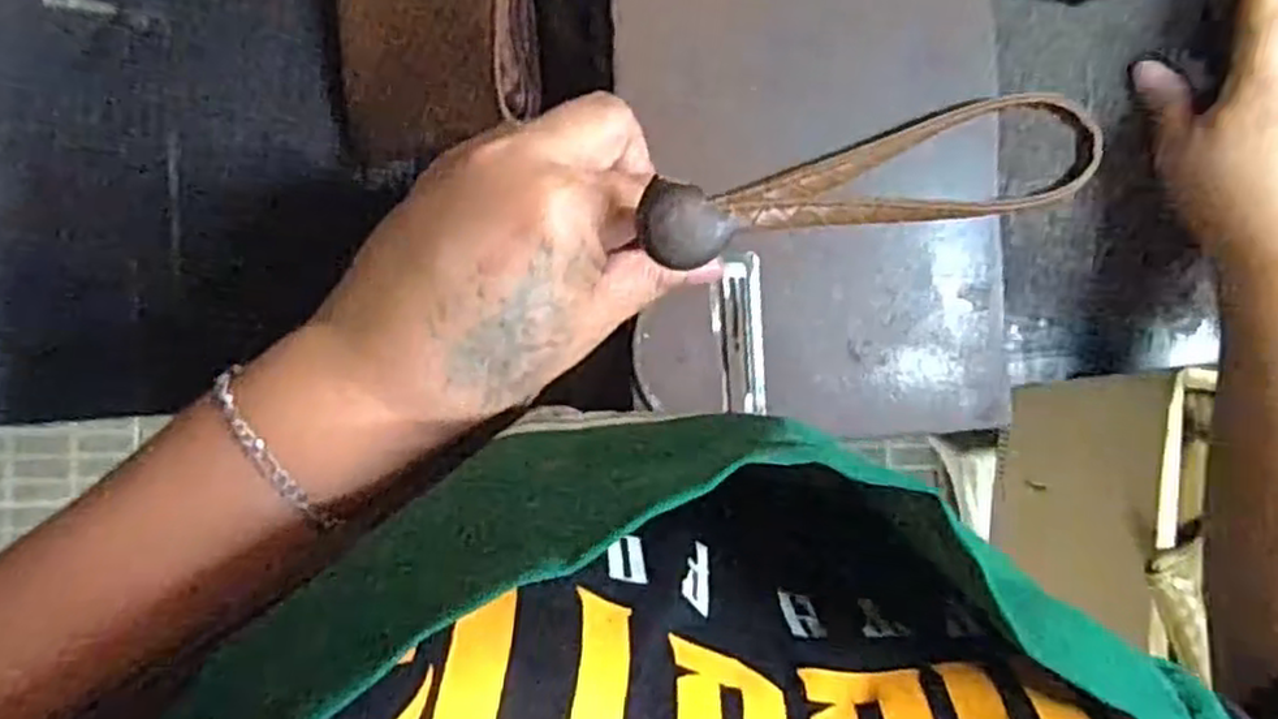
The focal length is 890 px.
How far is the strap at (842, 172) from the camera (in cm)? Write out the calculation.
Opposite edges: (716, 201), (1104, 142)
Physical size ≈ 13.4 cm
Apparent size = sqrt((1104 - 716)^2 + (201 - 142)^2) = 392 px
Depth = focal length * physical size / apparent size = 890 * 13.4 / 392 = 30.4 cm
